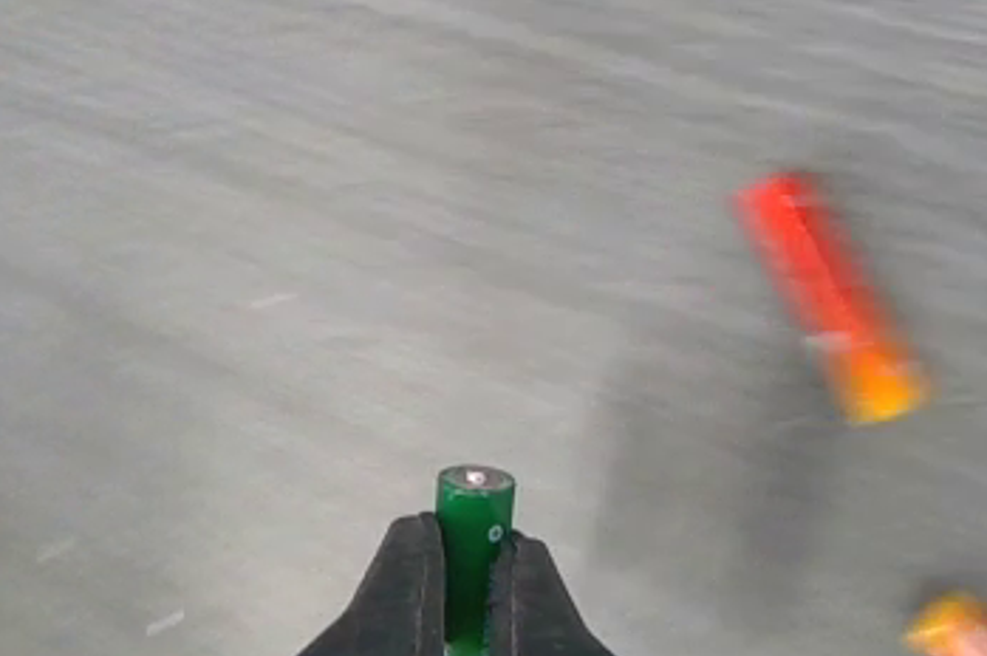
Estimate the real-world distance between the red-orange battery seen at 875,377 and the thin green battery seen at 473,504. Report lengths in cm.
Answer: ~7.3 centimetres
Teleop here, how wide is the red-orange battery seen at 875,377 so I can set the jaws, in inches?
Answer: ~0.5 inches
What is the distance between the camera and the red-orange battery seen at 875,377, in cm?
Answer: ~17.4 centimetres
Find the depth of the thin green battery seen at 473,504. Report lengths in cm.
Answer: ~14.0 centimetres
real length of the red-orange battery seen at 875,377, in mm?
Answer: ~43 millimetres
